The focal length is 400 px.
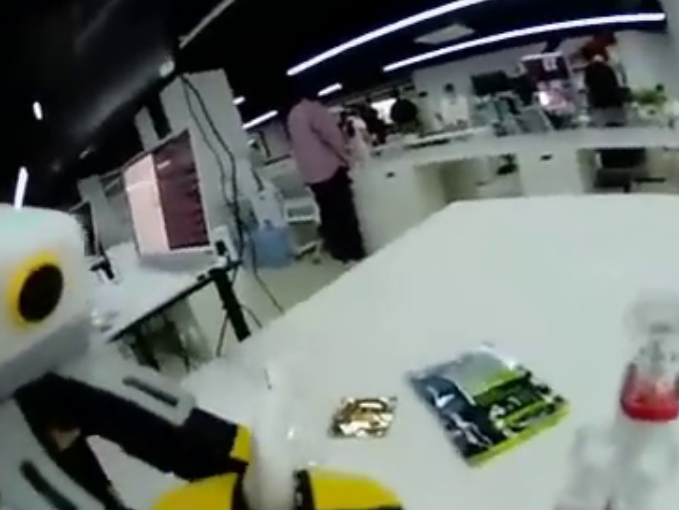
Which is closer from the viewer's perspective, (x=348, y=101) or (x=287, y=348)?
(x=287, y=348)

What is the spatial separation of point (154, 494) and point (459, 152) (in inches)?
116.92

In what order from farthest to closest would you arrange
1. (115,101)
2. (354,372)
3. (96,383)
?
(115,101), (354,372), (96,383)

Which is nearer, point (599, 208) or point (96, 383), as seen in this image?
point (96, 383)

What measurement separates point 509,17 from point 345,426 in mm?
5756

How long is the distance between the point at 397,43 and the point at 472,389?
5755mm

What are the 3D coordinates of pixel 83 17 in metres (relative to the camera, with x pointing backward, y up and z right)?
(-0.504, 0.456, -0.433)

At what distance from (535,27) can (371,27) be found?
7.488 ft

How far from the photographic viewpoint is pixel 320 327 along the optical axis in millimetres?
617

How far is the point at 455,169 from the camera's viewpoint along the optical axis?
10.714 ft

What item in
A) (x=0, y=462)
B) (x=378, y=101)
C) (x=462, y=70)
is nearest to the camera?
(x=0, y=462)

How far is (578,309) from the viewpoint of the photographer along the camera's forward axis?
0.454 metres

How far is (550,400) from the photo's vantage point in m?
0.320

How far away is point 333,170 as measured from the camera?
9.540ft

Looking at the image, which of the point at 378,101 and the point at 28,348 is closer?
the point at 28,348

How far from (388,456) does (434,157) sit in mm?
2760

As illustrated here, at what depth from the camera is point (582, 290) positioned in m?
0.493

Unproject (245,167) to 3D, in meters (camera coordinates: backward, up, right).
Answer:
(-4.163, 0.982, -1.000)

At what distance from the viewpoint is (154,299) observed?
57.5 cm

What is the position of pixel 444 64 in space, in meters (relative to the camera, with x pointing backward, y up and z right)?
(-5.012, 2.725, 1.570)

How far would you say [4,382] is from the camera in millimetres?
92

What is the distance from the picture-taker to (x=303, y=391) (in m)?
0.456

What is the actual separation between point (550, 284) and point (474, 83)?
5205 mm
